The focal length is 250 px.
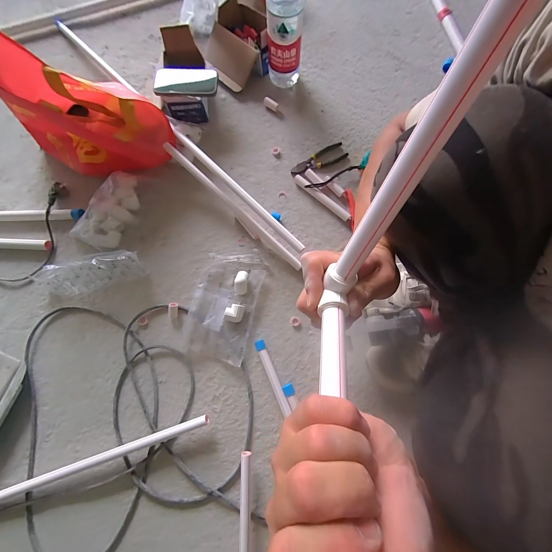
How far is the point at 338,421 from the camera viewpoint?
14.6cm

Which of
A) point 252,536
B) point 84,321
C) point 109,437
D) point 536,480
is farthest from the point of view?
point 84,321

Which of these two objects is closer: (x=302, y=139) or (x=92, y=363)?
(x=92, y=363)

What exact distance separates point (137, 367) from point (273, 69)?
0.86m

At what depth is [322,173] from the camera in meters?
0.66

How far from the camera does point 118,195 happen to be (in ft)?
2.04

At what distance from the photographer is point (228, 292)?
1.985 feet

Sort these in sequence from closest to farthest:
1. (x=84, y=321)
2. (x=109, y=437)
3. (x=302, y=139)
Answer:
(x=109, y=437) < (x=84, y=321) < (x=302, y=139)

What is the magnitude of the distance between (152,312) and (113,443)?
11.46 inches

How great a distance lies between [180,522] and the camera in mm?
509

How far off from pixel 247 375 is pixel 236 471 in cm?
18.9

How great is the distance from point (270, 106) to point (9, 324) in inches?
35.05

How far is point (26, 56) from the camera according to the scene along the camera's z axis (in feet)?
1.60

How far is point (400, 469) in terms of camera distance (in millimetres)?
156

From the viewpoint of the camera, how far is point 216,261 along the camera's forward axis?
0.61 meters

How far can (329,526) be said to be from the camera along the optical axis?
0.11 m

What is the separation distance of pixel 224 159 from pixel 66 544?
926 millimetres

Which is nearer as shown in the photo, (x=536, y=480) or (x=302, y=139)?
(x=536, y=480)

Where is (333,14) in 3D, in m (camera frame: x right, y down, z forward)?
(0.185, -0.837, 0.792)

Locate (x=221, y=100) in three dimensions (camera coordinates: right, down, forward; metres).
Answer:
(-0.159, -0.511, 0.720)

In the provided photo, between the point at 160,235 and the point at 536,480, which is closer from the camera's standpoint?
the point at 536,480

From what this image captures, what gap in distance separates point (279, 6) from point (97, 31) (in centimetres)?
62.8

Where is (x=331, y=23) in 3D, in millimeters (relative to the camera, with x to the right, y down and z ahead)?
(176, -796, 777)
